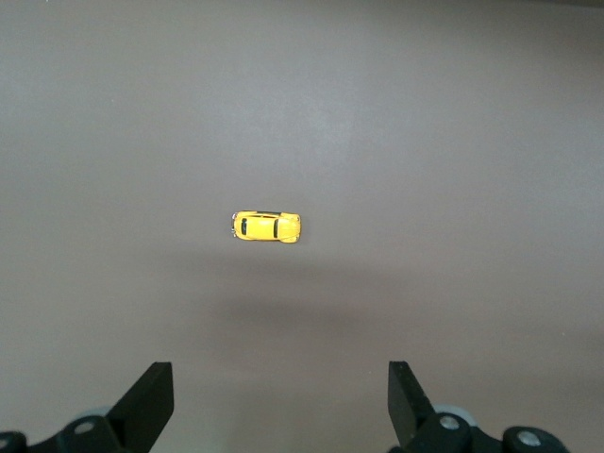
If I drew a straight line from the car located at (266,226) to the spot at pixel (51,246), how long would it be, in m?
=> 0.367 m
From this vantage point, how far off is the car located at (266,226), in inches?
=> 22.2 in
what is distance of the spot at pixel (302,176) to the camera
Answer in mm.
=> 590 mm
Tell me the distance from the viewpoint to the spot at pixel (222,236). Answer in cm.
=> 60.2 cm
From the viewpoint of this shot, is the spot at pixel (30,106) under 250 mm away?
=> No
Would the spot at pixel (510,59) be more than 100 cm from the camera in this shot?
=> No
